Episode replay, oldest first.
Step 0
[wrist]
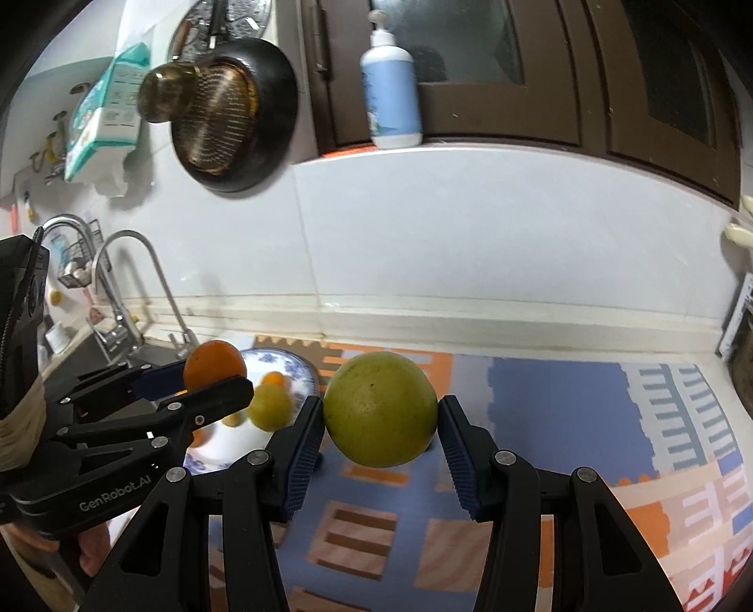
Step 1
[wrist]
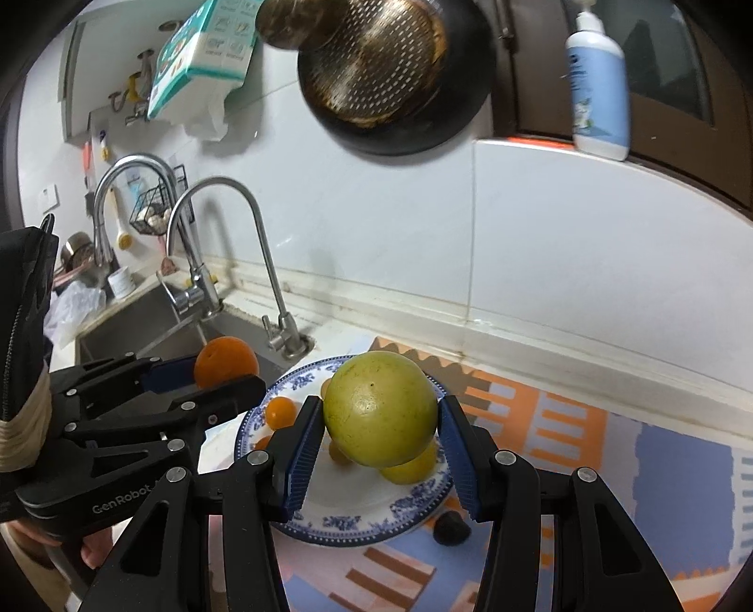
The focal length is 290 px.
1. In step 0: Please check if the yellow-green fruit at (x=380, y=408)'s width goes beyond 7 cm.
No
